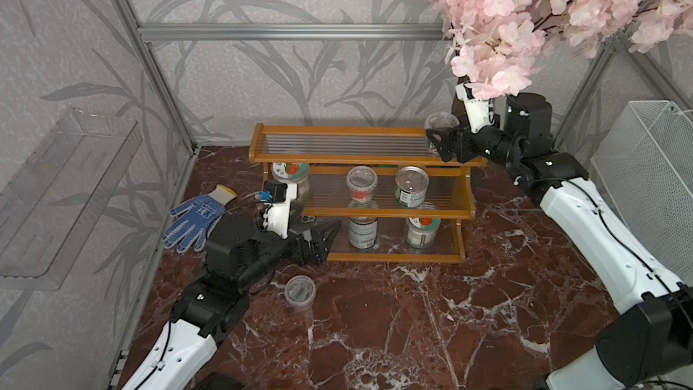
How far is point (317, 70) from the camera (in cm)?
107.5
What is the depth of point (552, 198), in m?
0.544
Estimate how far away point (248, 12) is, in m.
0.947
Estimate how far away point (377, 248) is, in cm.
99.5
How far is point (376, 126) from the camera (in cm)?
122.7
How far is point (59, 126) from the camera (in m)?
0.729
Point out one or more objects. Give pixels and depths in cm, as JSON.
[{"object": "clear seed jar", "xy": [300, 289], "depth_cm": 86.6}, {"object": "orange wooden three-tier shelf", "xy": [393, 198], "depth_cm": 89.4}, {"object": "clear seed jar", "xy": [437, 119], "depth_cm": 80.1}, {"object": "clear seed jar middle shelf", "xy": [361, 179], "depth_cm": 86.8}, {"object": "jar with red green lid", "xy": [291, 172], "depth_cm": 85.0}, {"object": "blue white work glove", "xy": [198, 213], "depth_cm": 106.1}]
